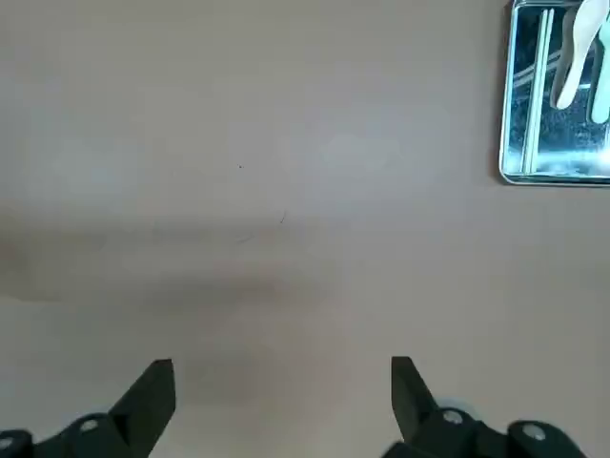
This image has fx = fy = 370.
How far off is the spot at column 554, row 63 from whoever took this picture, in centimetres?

Its depth is about 52.0 cm.

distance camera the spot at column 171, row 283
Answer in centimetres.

The camera is 56.5 cm from the spot at column 171, row 283.

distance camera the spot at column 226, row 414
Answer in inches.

23.2 in from the camera.

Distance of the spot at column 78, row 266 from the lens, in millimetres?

Estimated at 564 mm.

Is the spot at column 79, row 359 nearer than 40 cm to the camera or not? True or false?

false

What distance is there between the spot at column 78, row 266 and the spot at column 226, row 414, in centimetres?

Looks like 32.8 cm.

